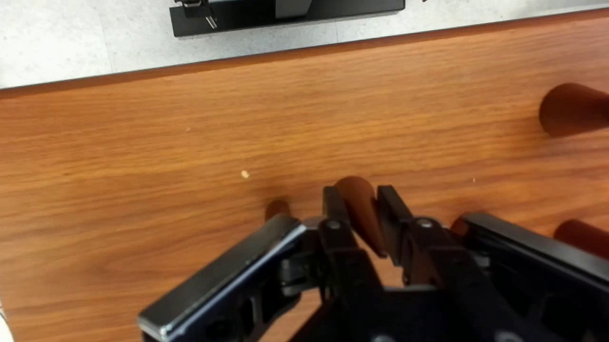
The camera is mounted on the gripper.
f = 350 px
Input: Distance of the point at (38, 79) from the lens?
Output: It's 90.1 cm away.
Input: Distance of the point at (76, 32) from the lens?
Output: It's 88.8 cm away.
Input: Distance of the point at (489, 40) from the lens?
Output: It's 22.3 cm away.
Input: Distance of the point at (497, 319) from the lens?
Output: It's 7.6 cm away.
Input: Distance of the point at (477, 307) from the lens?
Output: It's 8.0 cm away.
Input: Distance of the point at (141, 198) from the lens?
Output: It's 23.0 cm away.
